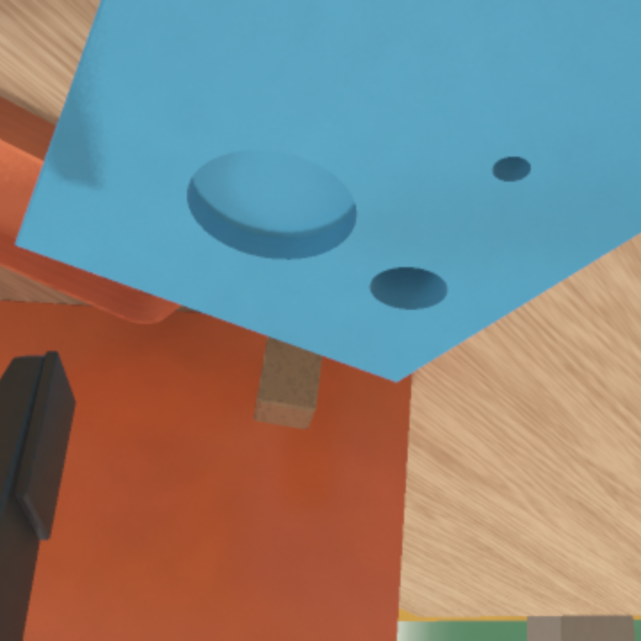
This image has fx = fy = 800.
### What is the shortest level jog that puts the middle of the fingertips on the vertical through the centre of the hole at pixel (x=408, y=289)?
0.016 m.

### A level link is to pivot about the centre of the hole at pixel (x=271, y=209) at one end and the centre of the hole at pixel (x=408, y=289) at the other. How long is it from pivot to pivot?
0.033 m.

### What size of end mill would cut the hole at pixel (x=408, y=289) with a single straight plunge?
0.015 m.

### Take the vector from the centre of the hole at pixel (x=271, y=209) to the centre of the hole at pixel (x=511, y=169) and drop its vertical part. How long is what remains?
0.040 m.

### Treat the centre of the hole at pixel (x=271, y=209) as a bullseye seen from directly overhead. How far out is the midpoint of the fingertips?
0.020 m.

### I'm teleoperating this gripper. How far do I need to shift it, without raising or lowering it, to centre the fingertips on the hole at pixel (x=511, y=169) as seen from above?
0.028 m.

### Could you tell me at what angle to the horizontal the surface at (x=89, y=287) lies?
90°.

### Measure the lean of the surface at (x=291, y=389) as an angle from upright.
0°.

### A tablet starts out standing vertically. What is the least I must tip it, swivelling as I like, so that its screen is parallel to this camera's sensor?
30°.

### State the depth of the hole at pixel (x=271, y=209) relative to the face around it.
0.005 m.

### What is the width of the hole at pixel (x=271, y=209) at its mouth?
0.030 m.

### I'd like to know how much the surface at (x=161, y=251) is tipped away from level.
0°.

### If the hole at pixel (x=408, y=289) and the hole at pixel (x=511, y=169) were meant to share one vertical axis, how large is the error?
0.037 m.

